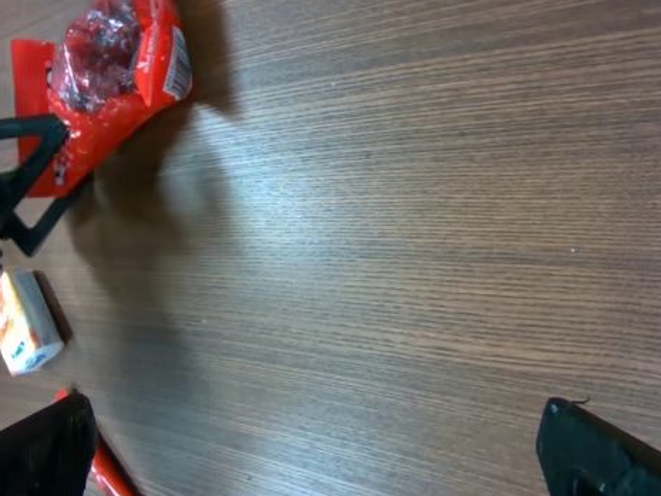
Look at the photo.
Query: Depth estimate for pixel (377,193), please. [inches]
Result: Maybe 9.8 inches.
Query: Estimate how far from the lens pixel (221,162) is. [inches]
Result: Depth: 11.5 inches.
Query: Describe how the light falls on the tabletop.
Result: A soft, pale glare shows on the wood-grain surface left of centre, with darker shadows beside it.
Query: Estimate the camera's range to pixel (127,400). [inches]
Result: It's about 13.8 inches away.
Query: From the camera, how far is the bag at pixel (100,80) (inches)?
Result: The depth is 10.7 inches.
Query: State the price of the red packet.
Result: I can't tell what the red packet costs from this photo.
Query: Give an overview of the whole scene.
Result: A brown wood-grain surface fills most of the view, with its middle and right side largely clear. Along the left are a shiny red packet with a clear section next to a dark gripper-like part, a small, mostly white box-shaped item, and a red object partly hidden at the bottom. Dark gripper tips show in the two lower corners.
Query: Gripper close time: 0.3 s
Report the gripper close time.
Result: The gripper close time is 0.3 s.
